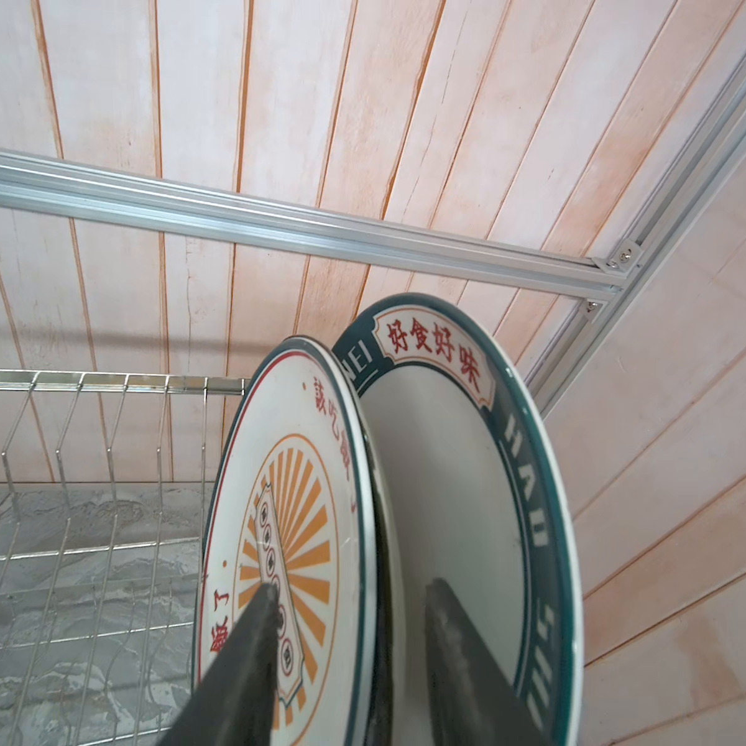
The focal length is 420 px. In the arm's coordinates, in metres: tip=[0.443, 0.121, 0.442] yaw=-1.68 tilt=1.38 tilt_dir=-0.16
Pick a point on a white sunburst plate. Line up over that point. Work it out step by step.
White sunburst plate: at (290, 526)
Where the gripper would land: (294, 721)
Gap right in the picture ≈ -0.010 m
Gap up in the picture ≈ 0.061 m
Picture right, in the arm's axes = (cos(yaw), sin(yaw)) = (cos(-1.68), sin(-1.68)) = (-0.109, -0.994)
Picture up, in the arm's axes = (-sin(yaw), cos(yaw)) = (0.994, -0.109)
Move = gap right × picture right + gap up × picture up = -0.010 × (-0.109, -0.994) + 0.061 × (0.994, -0.109) = (0.062, 0.003) m
Target = tip + move = (0.443, 0.121) + (0.062, 0.003) = (0.505, 0.124) m
Distance to move = √(0.062² + 0.003²) = 0.062 m
Lined up already (within 0.02 m)? 0.062 ≥ 0.02, so no
